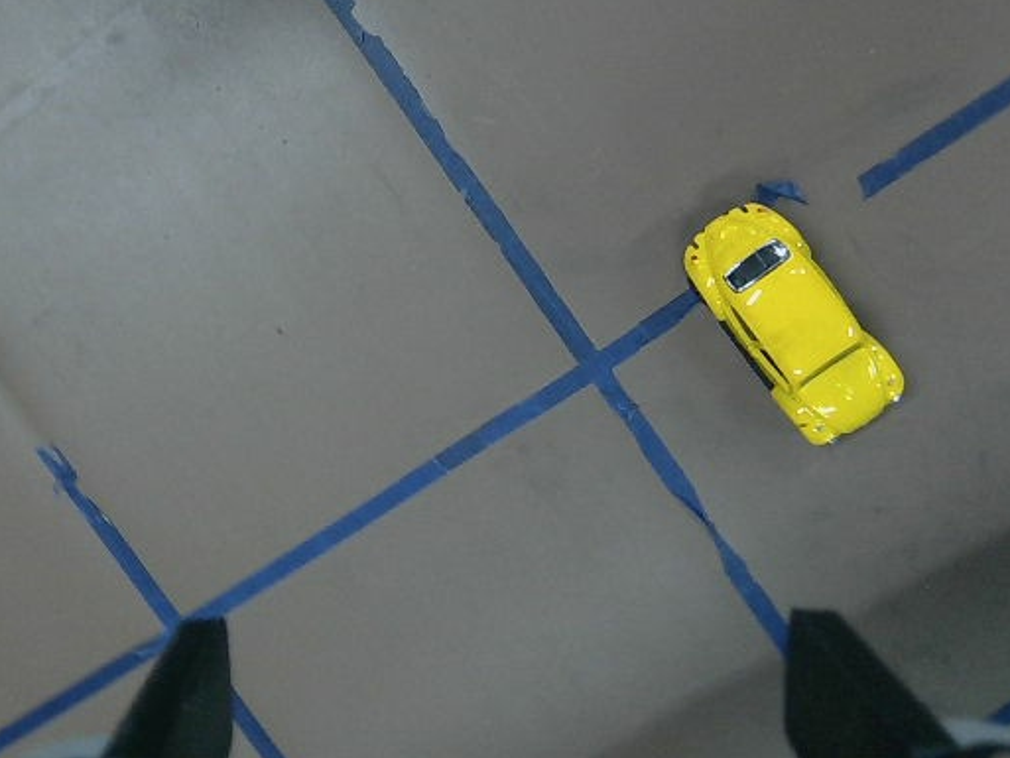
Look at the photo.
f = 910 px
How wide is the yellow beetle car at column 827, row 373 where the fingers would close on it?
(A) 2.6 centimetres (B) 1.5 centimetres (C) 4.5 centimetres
C
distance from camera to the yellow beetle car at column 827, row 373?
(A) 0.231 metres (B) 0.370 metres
B
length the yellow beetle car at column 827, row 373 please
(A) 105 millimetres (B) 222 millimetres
A
